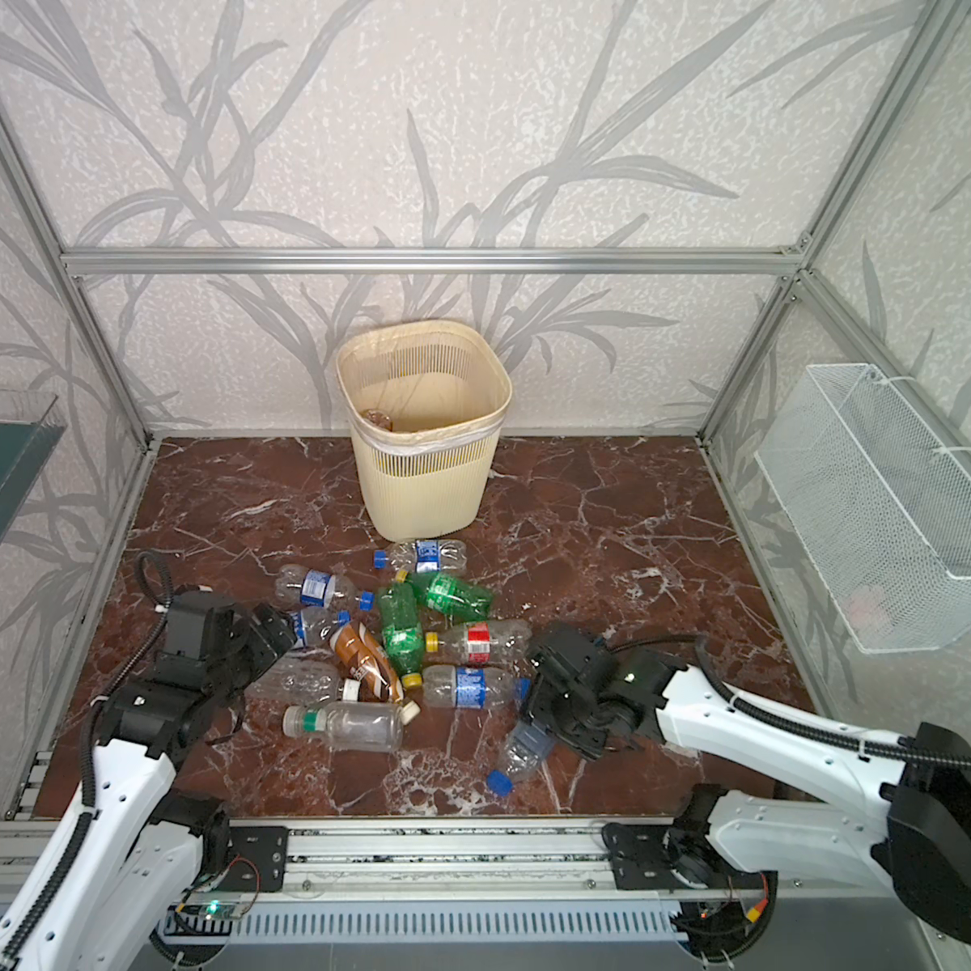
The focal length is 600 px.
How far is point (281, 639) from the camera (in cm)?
72.0
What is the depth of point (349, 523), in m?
1.099
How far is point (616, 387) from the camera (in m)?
1.215
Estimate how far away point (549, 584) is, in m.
1.019
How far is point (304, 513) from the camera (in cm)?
111.4
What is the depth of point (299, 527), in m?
1.096
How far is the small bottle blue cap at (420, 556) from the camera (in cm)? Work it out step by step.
Edges: (372, 556), (468, 556)
True size ≈ 16.5 cm
Size in the image = 468 − 372 = 96 px
Distance = focal length × true size ÷ size in the image = 600 × 16.5 ÷ 96 = 103.1 cm
